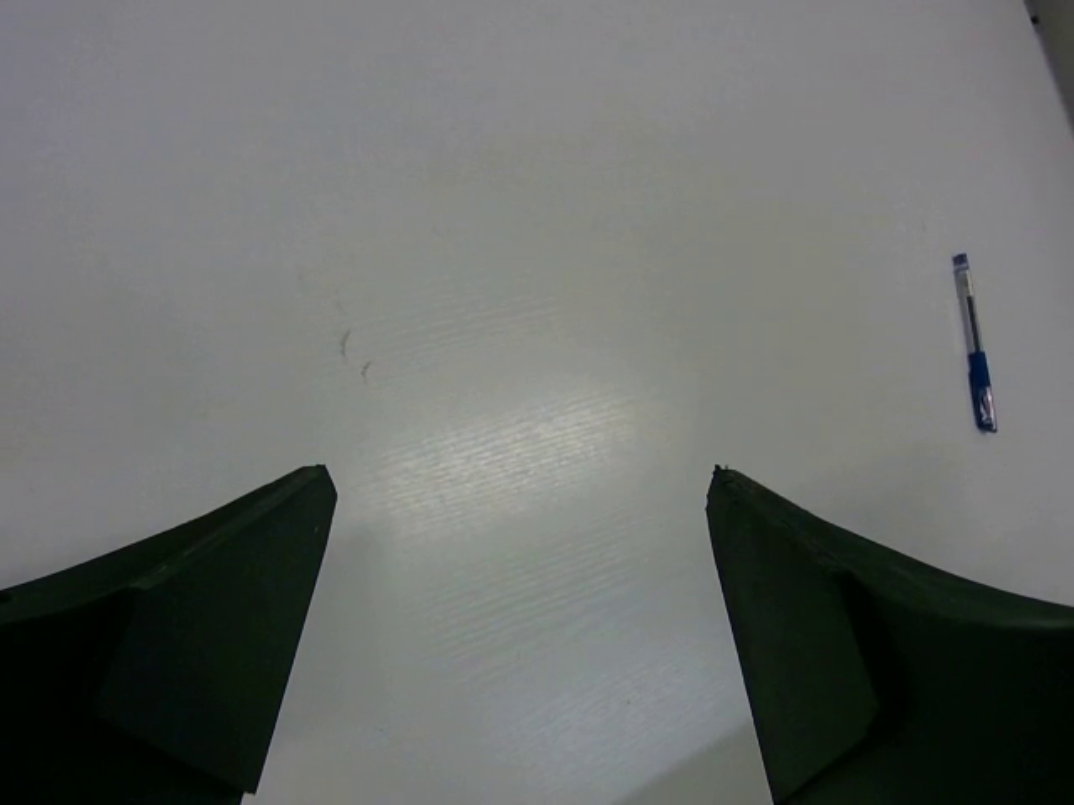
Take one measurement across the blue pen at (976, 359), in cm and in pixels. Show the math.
Physical span ≈ 14.8 cm
Edges: (960, 254), (987, 429)
Apparent span = √((987 - 960)² + (429 - 254)²) = 177 px
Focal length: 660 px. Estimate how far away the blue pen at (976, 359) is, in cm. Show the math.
Depth = focal length × physical span / apparent span = 660 × 14.8 / 177 = 55.2 cm
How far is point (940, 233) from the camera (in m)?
0.54
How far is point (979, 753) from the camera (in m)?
0.06
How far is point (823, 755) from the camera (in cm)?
8.9
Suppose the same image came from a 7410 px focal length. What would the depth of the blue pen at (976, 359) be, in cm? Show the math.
Depth = focal length × physical span / apparent span = 7410 × 14.8 / 177 = 619.6 cm
